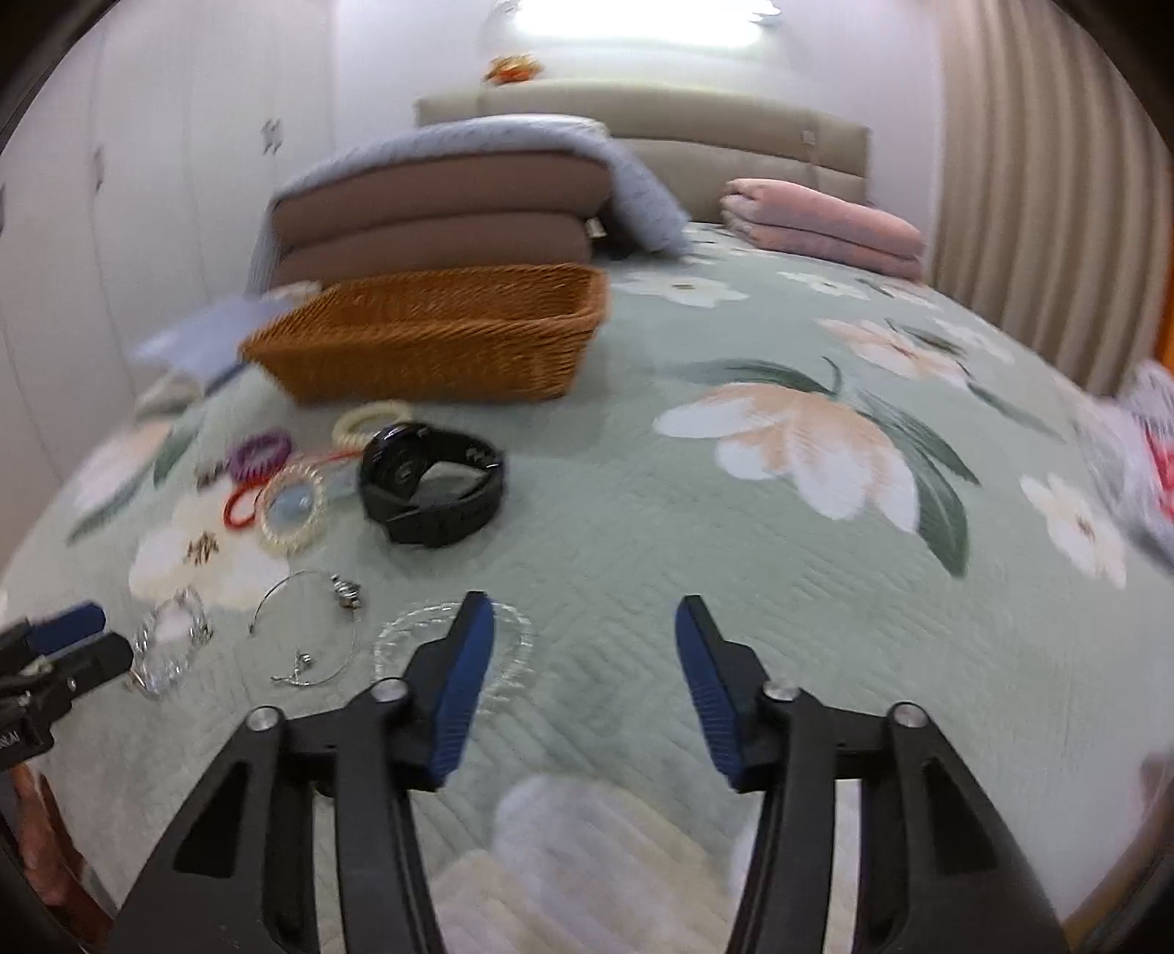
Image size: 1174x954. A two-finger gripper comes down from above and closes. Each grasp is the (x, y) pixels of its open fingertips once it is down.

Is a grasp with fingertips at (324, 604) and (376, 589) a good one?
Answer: Yes

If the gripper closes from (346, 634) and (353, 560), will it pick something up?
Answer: No

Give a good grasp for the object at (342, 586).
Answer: [[308, 603], [393, 585]]

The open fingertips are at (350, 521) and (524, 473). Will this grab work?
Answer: Yes

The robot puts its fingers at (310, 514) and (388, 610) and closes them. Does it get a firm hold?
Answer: No

